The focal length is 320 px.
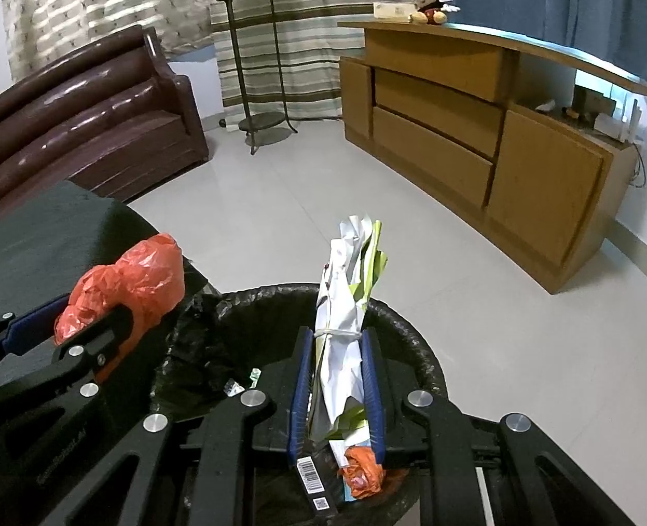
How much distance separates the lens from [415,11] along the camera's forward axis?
927 mm

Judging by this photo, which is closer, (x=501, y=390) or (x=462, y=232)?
(x=501, y=390)

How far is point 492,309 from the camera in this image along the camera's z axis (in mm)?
799

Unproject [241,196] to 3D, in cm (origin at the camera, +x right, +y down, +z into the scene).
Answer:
(-36.6, -29.6, 137.4)

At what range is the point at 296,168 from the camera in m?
1.49

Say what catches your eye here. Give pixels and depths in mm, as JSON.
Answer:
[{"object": "bin", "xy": [406, 339], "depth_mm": 251}]

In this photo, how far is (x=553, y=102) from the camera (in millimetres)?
645

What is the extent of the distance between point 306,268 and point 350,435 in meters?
0.92

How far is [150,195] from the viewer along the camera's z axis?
149.4cm

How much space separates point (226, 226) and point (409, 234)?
699mm

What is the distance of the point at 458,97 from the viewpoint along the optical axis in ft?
2.68

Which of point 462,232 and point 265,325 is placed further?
point 462,232

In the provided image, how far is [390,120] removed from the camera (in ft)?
3.93

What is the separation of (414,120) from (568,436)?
1128 millimetres

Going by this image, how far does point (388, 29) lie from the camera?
0.85 metres

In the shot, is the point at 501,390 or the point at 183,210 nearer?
the point at 501,390

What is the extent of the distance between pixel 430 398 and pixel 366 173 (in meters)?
1.39

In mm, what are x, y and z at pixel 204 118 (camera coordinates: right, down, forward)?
(-861, -1021, 2007)
